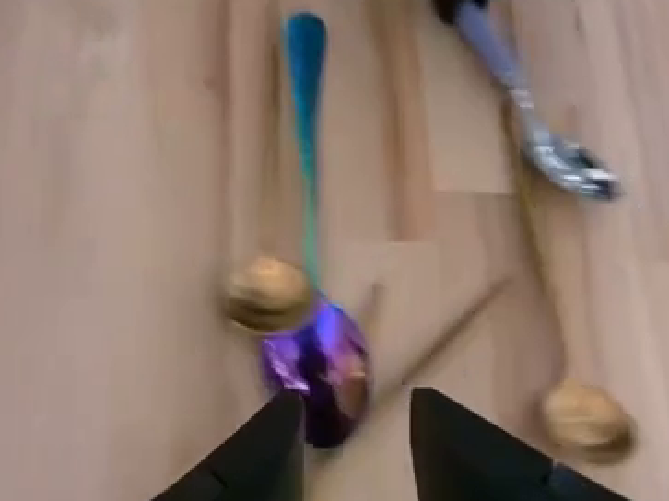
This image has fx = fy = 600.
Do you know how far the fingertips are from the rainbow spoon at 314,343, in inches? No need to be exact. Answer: 5 inches
